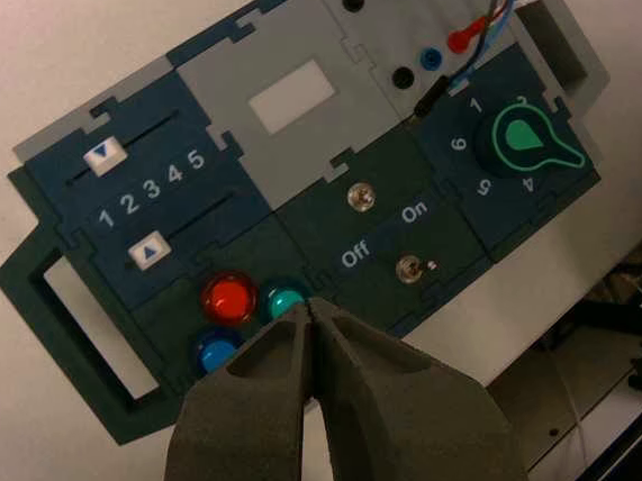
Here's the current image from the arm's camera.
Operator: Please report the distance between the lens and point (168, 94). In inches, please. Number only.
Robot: 10.8
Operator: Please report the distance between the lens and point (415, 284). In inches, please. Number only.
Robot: 12.4
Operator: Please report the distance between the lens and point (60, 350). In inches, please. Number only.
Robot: 10.2
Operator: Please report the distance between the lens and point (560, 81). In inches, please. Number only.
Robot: 14.3
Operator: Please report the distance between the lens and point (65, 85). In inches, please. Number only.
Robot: 13.1
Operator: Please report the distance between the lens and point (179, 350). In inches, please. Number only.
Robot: 10.8
